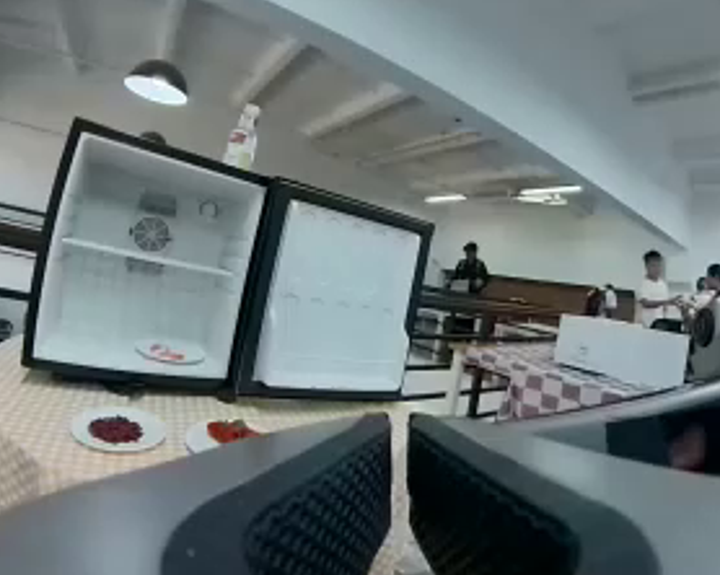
[request] Give an estimate of the distance between the point at (221, 211) and the point at (692, 268). In metres, please. No need to be exact.
[reply] 6.0m.
[request] Less than 6m from the camera: is that where the point at (718, 117) is?
[reply] Yes.
[request] Guess how far the point at (692, 268) is from the lens. In metres, please. No need to be exact.
[reply] 4.4m.
[request] For this image, determine the depth of the point at (330, 288). In metres, please. No need to be exact.
[reply] 0.9m.
[request] Please tell me the depth of the point at (485, 97) as seen from the camera. In metres, please. No need to be exact.
[reply] 2.2m.
[request] What is the distance between the camera and the point at (226, 110), in metres? No need to be exact.
[reply] 4.7m.
[request] which is nearer, the point at (221, 211) or the point at (177, 475)
[reply] The point at (177, 475).
[request] What's the 3D distance the point at (330, 288) to the point at (718, 117), in metres? No need to be exact.
[reply] 4.9m.
